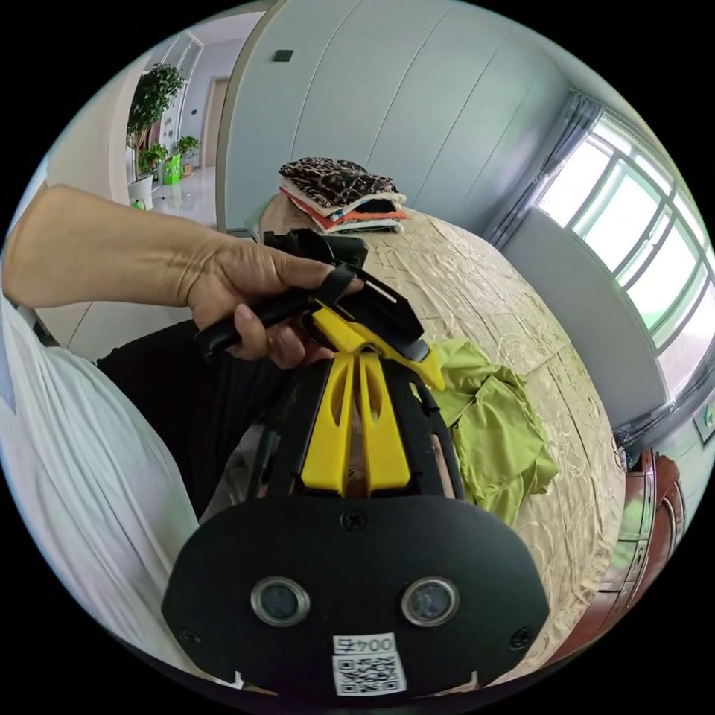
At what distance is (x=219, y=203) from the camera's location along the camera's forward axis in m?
1.097

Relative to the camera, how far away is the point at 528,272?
1.739 meters

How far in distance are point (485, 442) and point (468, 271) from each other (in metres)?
0.794

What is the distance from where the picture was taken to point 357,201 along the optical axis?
1.918 ft

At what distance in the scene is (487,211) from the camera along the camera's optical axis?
6.015 ft

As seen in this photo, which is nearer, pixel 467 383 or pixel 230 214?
pixel 467 383

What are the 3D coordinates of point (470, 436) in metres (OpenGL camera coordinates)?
(0.230, -0.154, -0.386)

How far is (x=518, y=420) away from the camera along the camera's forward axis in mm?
464

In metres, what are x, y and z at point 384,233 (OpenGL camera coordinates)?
(0.101, 0.543, -0.771)

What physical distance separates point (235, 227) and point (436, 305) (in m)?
1.800

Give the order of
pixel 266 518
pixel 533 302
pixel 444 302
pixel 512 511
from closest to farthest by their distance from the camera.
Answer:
pixel 266 518
pixel 512 511
pixel 444 302
pixel 533 302

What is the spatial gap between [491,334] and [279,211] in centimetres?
97.8

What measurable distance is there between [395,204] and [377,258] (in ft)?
1.063

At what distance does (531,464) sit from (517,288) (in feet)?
3.683

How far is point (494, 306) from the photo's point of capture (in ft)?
2.499

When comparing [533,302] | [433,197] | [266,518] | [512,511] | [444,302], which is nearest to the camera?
[266,518]

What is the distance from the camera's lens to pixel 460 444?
0.366m

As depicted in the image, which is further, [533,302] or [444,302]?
[533,302]

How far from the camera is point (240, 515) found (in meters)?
0.043

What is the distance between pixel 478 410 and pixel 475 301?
0.483 meters

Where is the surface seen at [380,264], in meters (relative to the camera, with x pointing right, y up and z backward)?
(0.066, 0.321, -0.627)

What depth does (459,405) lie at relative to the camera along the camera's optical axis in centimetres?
41.4

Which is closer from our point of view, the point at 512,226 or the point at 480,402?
the point at 480,402
